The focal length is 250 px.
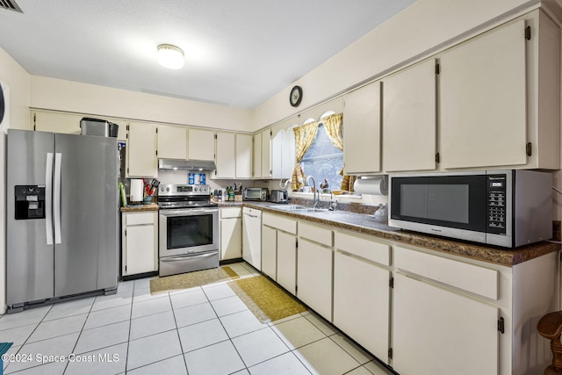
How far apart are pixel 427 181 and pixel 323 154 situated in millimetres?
2025

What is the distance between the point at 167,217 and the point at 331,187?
2211mm

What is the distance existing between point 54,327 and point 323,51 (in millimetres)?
3517

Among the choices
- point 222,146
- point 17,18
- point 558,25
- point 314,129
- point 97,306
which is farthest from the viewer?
point 222,146

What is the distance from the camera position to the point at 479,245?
1206 millimetres

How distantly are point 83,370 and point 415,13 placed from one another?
3342mm

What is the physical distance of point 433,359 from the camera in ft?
4.36

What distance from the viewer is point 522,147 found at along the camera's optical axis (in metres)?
1.24

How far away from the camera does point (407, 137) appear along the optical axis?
180 cm

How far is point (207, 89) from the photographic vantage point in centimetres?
346

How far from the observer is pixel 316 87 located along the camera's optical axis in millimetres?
2756

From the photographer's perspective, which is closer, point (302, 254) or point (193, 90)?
point (302, 254)

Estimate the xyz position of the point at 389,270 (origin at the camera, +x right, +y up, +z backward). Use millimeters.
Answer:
(692, -532, -1577)

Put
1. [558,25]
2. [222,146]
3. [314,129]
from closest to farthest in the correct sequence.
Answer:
[558,25], [314,129], [222,146]

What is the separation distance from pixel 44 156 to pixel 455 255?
351 centimetres

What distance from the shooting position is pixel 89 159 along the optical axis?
264 cm

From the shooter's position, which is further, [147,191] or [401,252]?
[147,191]

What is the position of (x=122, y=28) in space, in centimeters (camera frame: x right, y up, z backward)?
(-135, 136, -211)

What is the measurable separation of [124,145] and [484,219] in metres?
4.09

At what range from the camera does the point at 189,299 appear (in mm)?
2648

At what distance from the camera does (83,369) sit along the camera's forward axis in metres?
1.66

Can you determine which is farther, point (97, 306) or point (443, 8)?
point (97, 306)

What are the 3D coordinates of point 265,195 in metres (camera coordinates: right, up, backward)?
(-0.27, -0.14, -4.27)
